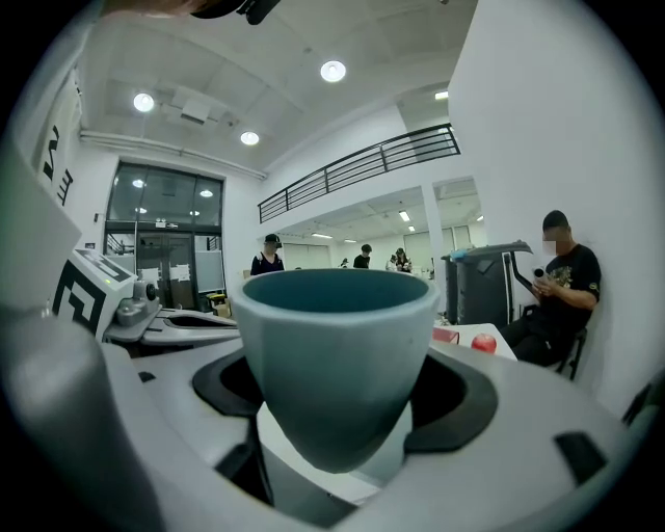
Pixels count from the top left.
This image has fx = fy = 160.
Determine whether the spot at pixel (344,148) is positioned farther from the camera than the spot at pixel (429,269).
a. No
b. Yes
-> a.
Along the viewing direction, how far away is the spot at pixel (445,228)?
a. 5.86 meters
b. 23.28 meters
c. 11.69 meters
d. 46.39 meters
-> a.
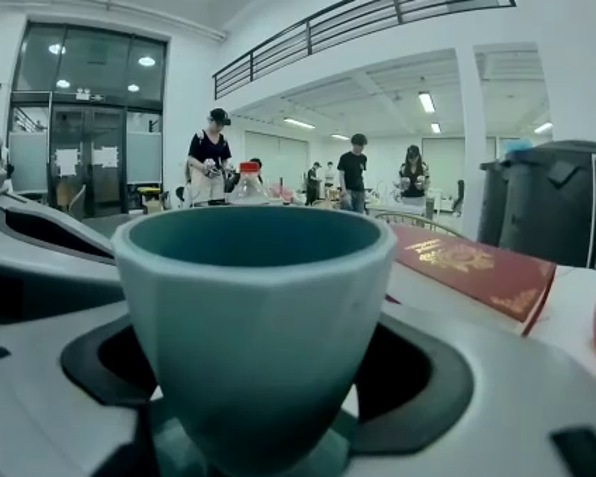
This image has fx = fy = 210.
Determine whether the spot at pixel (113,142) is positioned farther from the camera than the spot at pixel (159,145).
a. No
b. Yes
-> a.
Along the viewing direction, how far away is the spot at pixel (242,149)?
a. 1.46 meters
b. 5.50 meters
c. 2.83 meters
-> b.
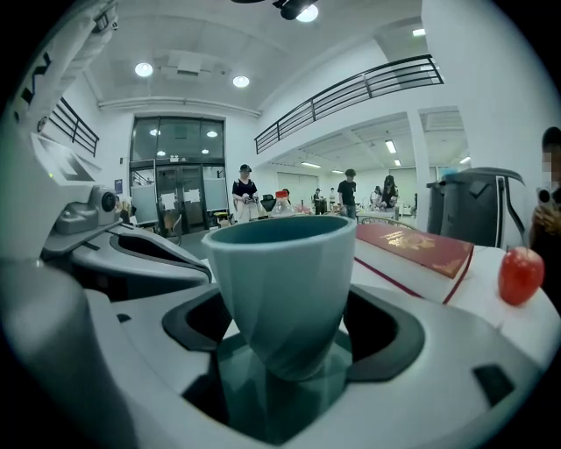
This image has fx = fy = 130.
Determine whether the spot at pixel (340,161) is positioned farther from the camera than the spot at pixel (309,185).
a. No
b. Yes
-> a.
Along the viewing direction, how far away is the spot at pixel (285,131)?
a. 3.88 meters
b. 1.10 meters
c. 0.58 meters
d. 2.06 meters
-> a.
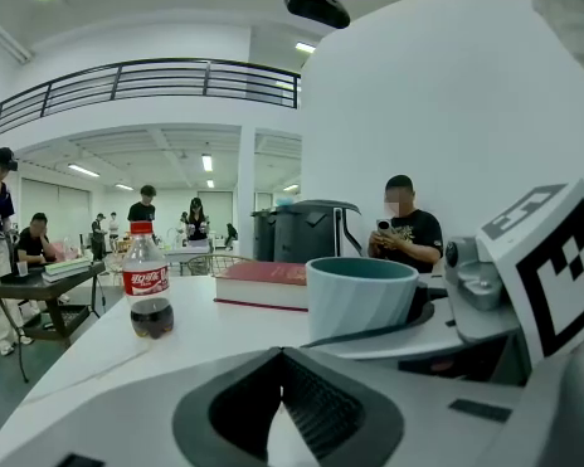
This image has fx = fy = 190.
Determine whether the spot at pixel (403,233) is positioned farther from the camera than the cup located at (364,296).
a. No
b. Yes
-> b.
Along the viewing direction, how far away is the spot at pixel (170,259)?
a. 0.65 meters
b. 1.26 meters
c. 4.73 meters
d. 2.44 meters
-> d.
